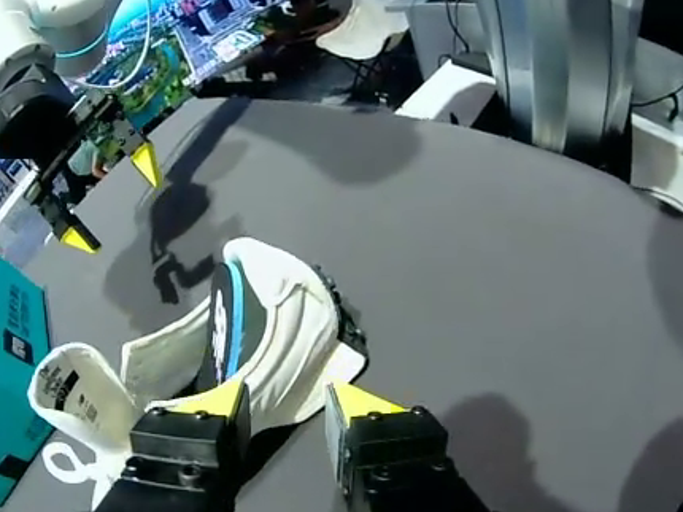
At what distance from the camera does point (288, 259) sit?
19.8cm

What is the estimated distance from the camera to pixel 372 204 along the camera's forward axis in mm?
345

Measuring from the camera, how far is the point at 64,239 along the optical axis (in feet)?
0.778

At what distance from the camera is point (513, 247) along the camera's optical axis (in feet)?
0.868

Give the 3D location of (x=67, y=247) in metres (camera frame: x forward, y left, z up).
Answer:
(0.571, 0.609, 0.022)

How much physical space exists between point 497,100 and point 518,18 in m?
0.370

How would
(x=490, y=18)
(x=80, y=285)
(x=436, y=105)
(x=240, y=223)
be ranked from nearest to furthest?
(x=240, y=223), (x=80, y=285), (x=490, y=18), (x=436, y=105)

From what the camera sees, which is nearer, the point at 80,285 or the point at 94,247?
the point at 94,247

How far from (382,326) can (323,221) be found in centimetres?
13.9

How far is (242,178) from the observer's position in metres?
0.457

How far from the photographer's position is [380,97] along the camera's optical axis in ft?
6.318

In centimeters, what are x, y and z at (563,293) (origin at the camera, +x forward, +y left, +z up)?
(22.5, -17.8, -2.9)

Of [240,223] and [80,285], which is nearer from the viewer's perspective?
[240,223]

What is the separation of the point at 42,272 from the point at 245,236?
24.42 inches

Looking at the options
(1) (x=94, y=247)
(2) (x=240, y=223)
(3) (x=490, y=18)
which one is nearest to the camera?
(1) (x=94, y=247)

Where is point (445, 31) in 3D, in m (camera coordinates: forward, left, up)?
(0.878, -0.359, 0.723)

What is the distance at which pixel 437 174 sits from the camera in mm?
342

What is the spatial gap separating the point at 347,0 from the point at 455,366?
4.904 metres

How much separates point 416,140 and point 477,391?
0.292m

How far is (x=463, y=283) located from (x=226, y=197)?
33.1 cm

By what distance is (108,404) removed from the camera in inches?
6.19

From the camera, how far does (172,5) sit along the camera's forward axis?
153.7cm
